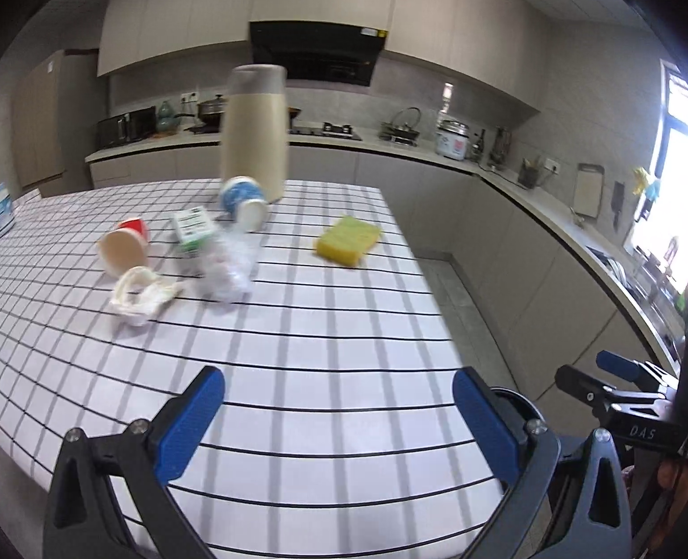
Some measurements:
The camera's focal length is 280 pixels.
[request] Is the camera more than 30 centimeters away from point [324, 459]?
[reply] nope
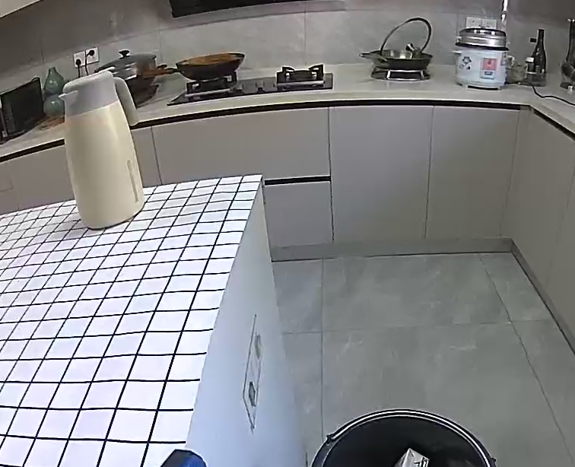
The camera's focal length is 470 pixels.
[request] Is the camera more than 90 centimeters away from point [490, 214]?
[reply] yep
